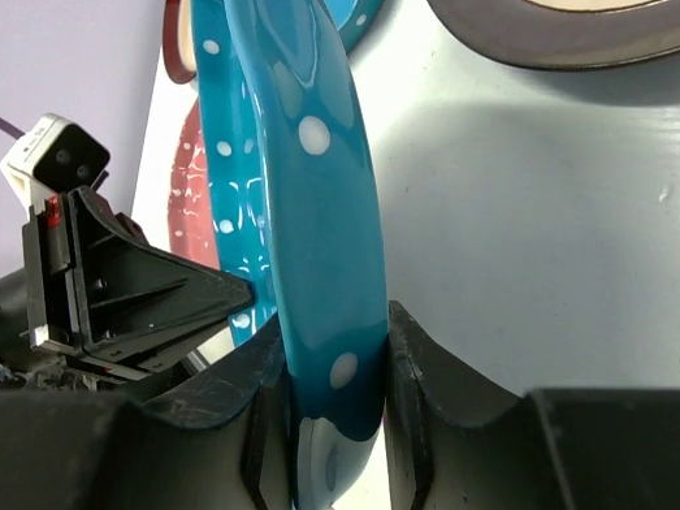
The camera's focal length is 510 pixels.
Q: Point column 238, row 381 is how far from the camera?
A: 8.6 centimetres
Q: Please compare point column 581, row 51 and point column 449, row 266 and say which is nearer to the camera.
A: point column 581, row 51
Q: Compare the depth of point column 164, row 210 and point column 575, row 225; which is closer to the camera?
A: point column 575, row 225
